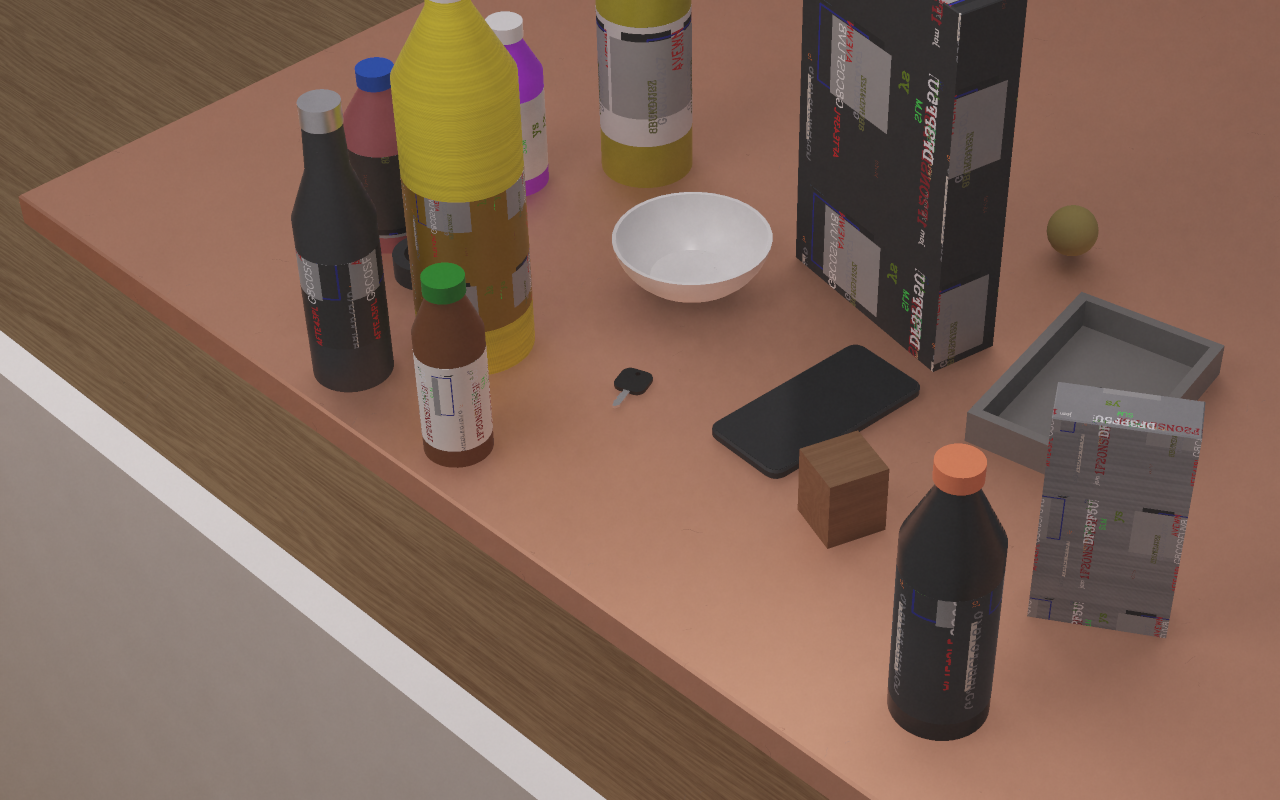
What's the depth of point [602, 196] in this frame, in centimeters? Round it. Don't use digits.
one hundred eighty-three centimetres
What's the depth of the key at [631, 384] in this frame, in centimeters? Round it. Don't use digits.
one hundred sixty-four centimetres
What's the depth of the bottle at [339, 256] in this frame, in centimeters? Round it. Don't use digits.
one hundred fifty-six centimetres
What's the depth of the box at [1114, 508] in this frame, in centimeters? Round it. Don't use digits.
one hundred thirty-seven centimetres
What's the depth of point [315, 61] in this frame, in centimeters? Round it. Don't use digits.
two hundred one centimetres
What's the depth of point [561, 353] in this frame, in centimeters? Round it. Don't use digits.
one hundred sixty-seven centimetres
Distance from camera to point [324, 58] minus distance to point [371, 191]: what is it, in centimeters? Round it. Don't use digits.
twenty-seven centimetres
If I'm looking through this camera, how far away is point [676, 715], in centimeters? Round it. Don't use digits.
two hundred forty-seven centimetres
